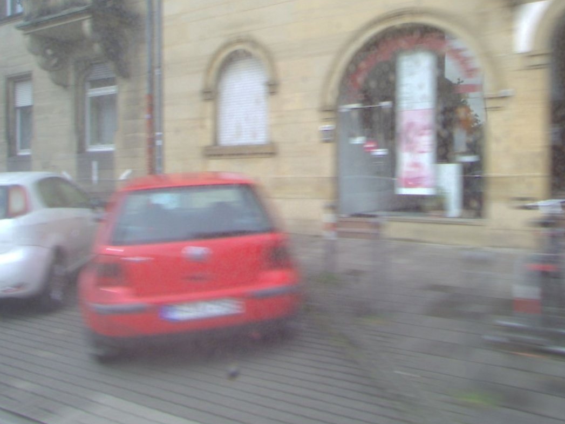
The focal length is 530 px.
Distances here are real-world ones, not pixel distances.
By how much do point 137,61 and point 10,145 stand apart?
18.2 feet

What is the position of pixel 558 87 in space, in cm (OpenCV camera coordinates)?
(456, -197, 839)

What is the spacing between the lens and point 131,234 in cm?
417

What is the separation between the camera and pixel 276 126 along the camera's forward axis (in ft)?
33.3

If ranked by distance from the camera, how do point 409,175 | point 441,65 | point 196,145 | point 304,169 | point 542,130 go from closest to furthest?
point 542,130 → point 409,175 → point 304,169 → point 441,65 → point 196,145

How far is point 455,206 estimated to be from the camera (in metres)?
9.11

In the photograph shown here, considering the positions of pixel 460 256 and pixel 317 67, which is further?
pixel 317 67

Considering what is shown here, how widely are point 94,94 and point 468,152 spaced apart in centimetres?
953

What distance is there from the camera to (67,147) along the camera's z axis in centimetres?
1382

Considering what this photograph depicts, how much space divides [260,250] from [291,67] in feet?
21.5

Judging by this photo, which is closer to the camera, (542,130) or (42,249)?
(42,249)

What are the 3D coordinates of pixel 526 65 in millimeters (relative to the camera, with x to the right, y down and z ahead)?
(3625, -2090, 7567)

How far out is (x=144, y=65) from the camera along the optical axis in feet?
39.8

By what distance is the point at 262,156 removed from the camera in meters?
10.4

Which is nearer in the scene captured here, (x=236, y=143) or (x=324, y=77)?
(x=324, y=77)

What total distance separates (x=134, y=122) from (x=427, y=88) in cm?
688

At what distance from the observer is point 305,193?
9.87 m

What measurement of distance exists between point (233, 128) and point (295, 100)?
171cm

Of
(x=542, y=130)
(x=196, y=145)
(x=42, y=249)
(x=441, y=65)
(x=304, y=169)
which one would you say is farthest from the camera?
(x=196, y=145)

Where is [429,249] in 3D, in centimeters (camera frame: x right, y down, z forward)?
(229, 55, 813)

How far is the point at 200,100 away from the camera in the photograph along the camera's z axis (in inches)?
441

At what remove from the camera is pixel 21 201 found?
582 cm

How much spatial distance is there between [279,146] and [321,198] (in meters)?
1.32
